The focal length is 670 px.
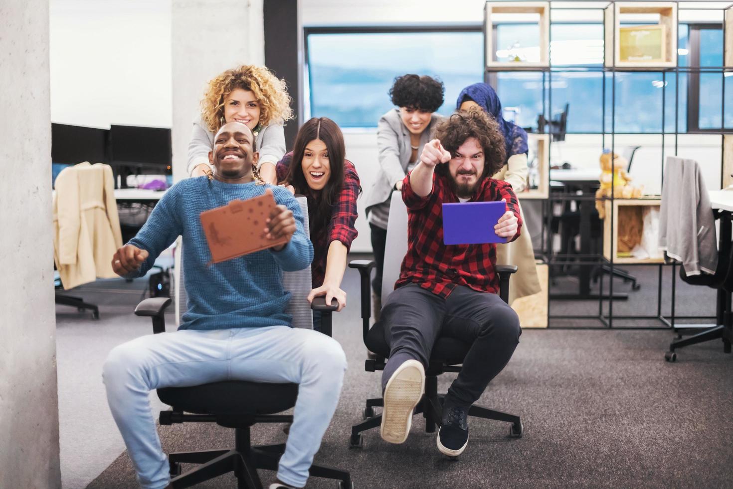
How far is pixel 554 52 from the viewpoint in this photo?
662cm

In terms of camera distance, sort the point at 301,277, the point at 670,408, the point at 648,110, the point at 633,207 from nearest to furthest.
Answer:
the point at 301,277, the point at 670,408, the point at 633,207, the point at 648,110

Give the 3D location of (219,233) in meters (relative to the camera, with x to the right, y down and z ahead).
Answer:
(-0.37, -0.03, 1.67)

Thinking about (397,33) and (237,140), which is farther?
(397,33)

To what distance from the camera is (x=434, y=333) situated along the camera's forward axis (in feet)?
7.06

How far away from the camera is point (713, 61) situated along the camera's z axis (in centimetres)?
643

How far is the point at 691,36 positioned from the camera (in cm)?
641

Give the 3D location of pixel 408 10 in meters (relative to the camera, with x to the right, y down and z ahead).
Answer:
(0.41, -2.28, 6.55)

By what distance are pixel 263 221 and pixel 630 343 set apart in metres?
2.79

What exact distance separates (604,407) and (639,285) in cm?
308

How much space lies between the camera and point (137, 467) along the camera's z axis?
167 cm

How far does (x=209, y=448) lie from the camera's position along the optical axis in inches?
94.3

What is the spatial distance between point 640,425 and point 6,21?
8.06 ft

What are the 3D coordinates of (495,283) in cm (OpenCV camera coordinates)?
(46, 14, 237)

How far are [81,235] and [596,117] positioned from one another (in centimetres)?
453

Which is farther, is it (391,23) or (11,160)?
(391,23)

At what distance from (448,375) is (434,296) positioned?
3.62 feet

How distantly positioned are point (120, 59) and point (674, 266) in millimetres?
5412

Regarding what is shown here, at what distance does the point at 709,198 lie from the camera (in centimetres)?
344

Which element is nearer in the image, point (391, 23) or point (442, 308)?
point (442, 308)

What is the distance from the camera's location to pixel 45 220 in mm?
1874

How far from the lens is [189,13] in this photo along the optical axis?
391 centimetres

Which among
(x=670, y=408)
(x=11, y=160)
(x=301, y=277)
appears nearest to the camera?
(x=11, y=160)
